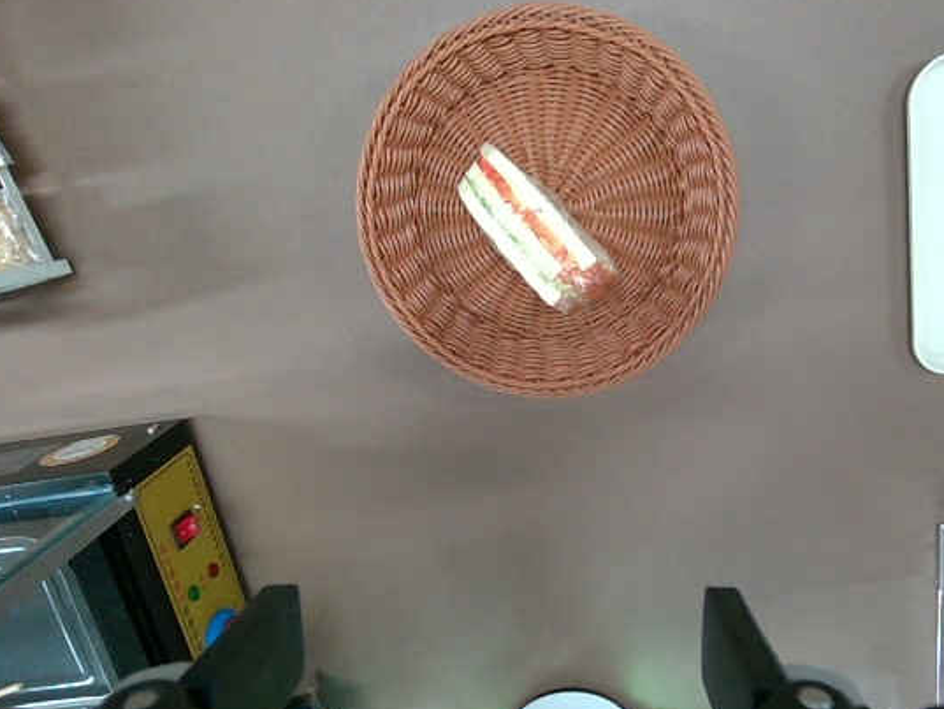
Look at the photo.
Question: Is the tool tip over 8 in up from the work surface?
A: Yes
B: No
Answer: A

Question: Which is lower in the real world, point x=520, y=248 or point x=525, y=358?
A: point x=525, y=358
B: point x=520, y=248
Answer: A

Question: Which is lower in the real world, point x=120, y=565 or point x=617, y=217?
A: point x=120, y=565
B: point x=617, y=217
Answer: B

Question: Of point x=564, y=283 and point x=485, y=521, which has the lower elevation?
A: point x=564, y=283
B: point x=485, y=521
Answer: B

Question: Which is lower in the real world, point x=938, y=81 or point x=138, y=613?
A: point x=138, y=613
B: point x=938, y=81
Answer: B

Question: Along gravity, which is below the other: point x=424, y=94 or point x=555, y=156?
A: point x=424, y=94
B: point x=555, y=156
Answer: B

